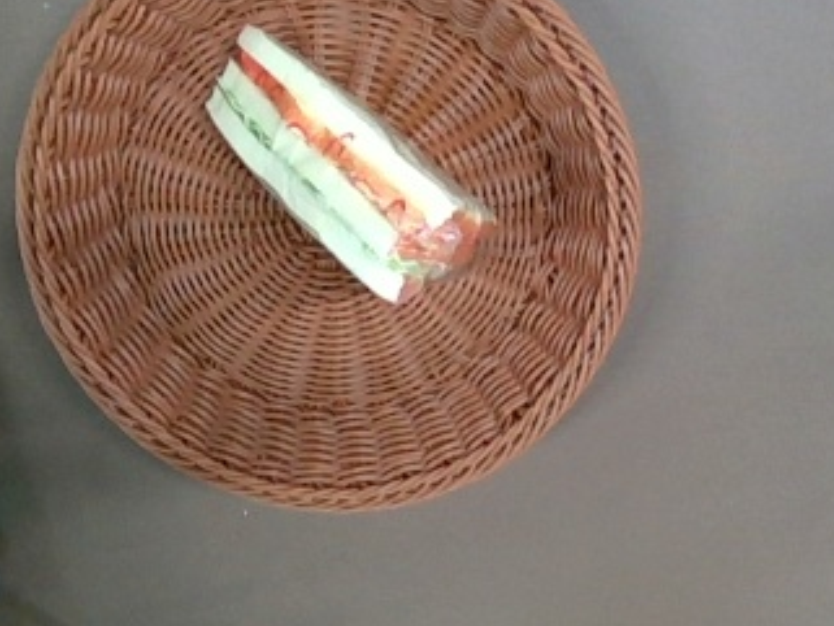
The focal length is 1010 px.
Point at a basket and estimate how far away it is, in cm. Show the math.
Pixel: (141, 341)
Opposite edges: (16, 206), (640, 206)
Size in the image = 640 - 16 = 624 px
Real size: about 29.1 cm
Depth = focal length * real size / size in the image = 1010 * 29.1 / 624 = 47.1 cm
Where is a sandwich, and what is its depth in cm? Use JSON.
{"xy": [349, 167], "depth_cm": 45.0}
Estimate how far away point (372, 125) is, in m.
0.461
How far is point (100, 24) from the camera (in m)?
0.444
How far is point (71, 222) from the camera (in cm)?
47.9
